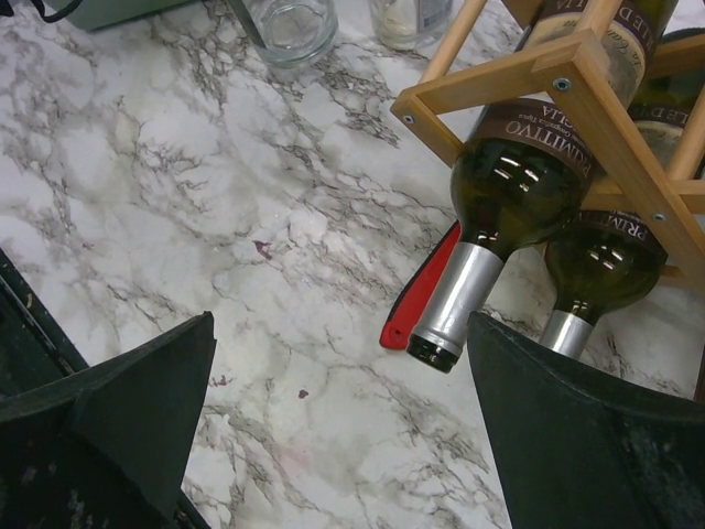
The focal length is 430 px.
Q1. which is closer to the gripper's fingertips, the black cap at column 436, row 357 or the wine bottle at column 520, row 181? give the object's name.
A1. The black cap

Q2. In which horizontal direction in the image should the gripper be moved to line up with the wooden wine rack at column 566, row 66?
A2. Right

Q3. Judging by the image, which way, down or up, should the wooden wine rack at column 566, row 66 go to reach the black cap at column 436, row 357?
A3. Down

